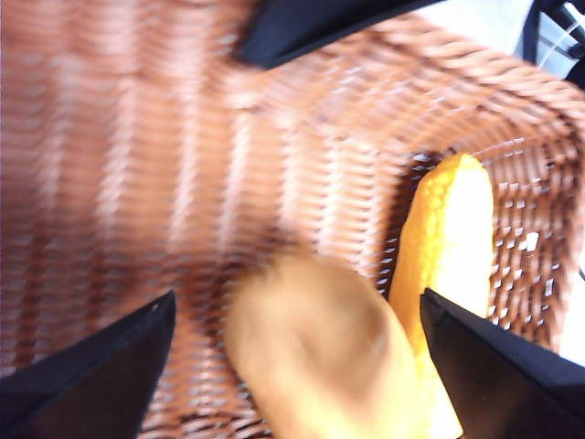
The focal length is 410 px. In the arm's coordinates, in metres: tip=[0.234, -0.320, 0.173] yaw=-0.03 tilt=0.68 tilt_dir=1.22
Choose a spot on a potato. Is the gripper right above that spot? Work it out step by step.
Potato: at (320, 357)
Where the gripper would land: (286, 308)
Offset right in the picture: about 0.010 m
Offset up in the picture: about -0.017 m
Picture right, in the arm's axes = (cos(yaw), sin(yaw)) = (cos(-0.03), sin(-0.03)) = (1.000, -0.030)
Picture up, in the arm's axes = (-sin(yaw), cos(yaw)) = (0.030, 1.000)
Move = offset right * picture right + offset up * picture up = 0.010 * (1.000, -0.030) + (-0.017) * (0.030, 1.000) = (0.009, -0.017) m
New position = tip + move = (0.234, -0.320) + (0.009, -0.017) = (0.243, -0.337) m
Distance to move = sqrt(0.009^2 + (-0.017)^2) = 0.019 m
Lined up (within 0.02 m)? 0.019 < 0.02, so yes
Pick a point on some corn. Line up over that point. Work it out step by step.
Corn: at (448, 265)
Where the gripper would land: (286, 308)
Offset right in the picture: about 0.079 m
Offset up in the picture: about 0.021 m
Picture right, in the arm's axes = (cos(yaw), sin(yaw)) = (cos(-0.03), sin(-0.03)) = (1.000, -0.030)
Picture up, in the arm's axes = (-sin(yaw), cos(yaw)) = (0.030, 1.000)
Move = offset right * picture right + offset up * picture up = 0.079 * (1.000, -0.030) + 0.021 * (0.030, 1.000) = (0.080, 0.019) m
New position = tip + move = (0.234, -0.320) + (0.080, 0.019) = (0.314, -0.301) m
Distance to move = sqrt(0.080^2 + 0.019^2) = 0.082 m
Lined up before moving (within 0.02 m)? 0.082 >= 0.02, so no
